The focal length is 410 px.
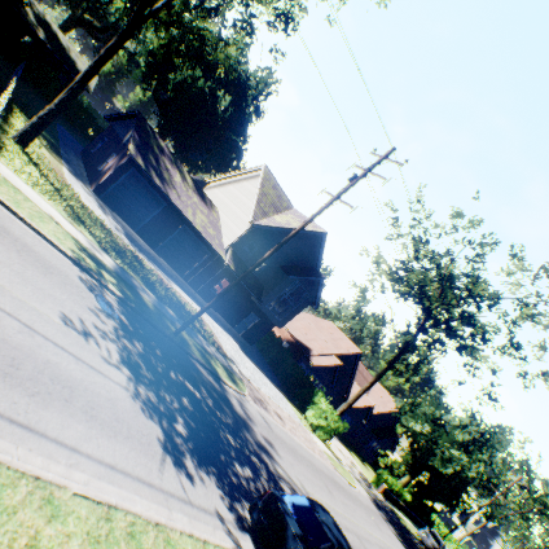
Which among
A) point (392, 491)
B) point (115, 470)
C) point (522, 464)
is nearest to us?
point (115, 470)

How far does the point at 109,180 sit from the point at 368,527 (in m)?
25.9

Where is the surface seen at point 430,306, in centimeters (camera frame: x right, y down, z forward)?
(1112, 231, 3205)

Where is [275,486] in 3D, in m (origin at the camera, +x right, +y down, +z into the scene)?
(-0.06, 7.64, 15.09)

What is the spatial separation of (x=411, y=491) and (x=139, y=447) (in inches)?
2166

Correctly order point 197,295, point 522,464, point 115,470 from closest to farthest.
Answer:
1. point 115,470
2. point 197,295
3. point 522,464

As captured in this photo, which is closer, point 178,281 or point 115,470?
point 115,470

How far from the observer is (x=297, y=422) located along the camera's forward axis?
29.5 m

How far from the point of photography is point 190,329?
21.0 m

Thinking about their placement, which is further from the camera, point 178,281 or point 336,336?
point 336,336

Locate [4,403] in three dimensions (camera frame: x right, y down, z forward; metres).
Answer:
(-4.29, 2.05, 6.06)

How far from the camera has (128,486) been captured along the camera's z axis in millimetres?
7463

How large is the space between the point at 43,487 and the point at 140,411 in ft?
14.7

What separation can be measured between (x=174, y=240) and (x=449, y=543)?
64.8 m

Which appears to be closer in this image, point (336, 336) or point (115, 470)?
point (115, 470)

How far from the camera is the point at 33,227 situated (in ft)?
39.6

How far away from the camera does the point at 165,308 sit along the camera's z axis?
19.3 metres

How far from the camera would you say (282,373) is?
3764cm

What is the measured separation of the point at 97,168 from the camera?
89.6 feet

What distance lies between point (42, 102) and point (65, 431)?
3730cm

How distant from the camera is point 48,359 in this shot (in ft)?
26.1

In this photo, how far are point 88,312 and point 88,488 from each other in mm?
6095

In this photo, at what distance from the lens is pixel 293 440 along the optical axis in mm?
23671
